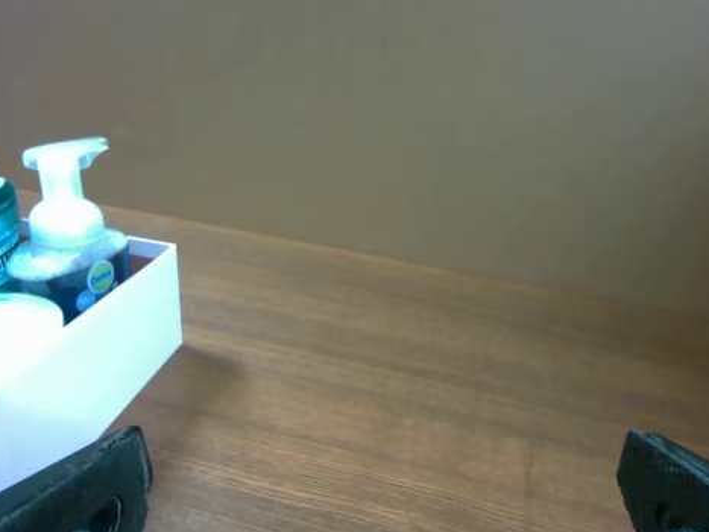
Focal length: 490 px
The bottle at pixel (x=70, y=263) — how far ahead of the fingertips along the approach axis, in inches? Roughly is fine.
8 inches

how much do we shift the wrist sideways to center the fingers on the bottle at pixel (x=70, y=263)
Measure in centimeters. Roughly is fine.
left: 21 centimeters

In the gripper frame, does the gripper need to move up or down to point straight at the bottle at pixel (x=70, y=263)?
down

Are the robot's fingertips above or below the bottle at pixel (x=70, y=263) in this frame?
below

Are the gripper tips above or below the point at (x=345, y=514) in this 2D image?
above

